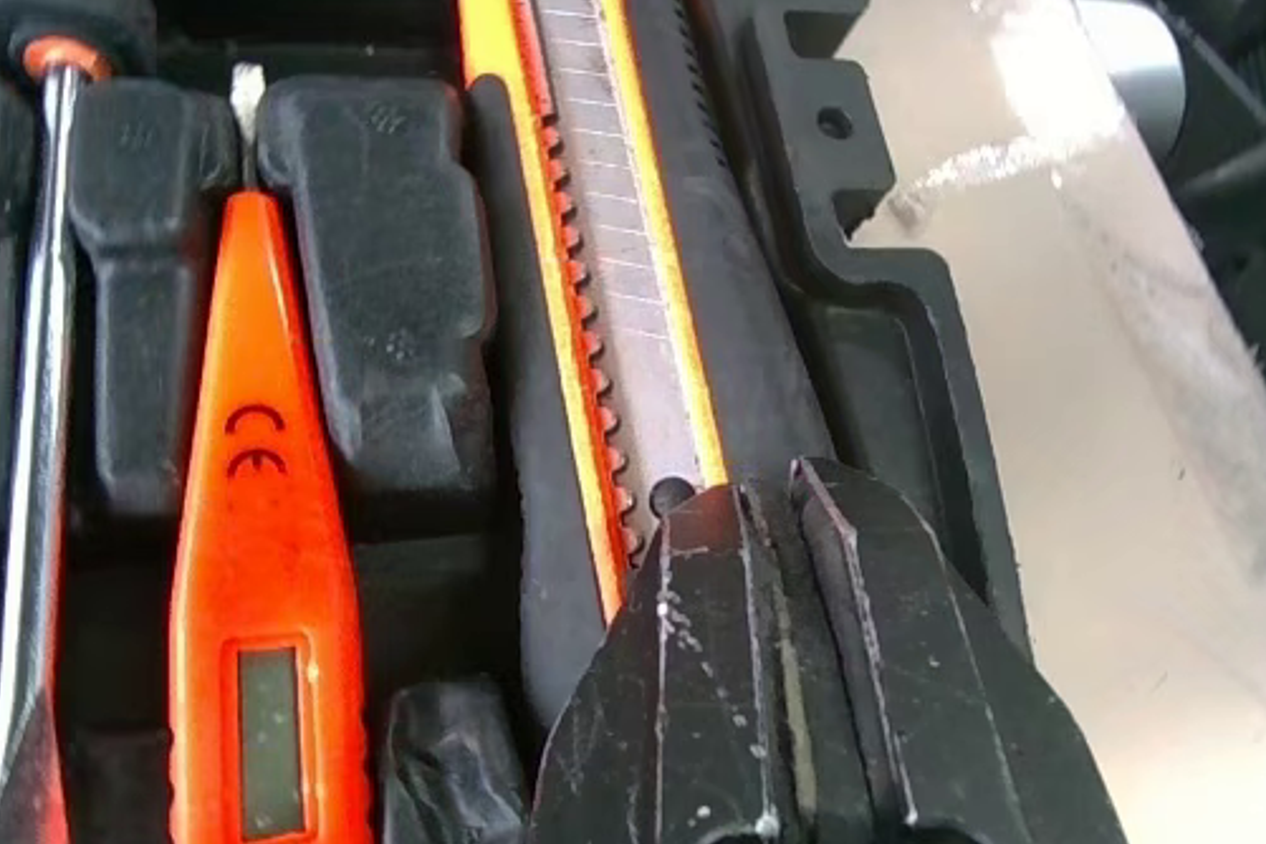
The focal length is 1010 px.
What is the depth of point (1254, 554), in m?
0.145
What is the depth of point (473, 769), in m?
0.093
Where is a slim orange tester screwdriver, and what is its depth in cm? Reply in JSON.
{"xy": [269, 749], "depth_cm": 8.9}
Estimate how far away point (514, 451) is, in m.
0.107
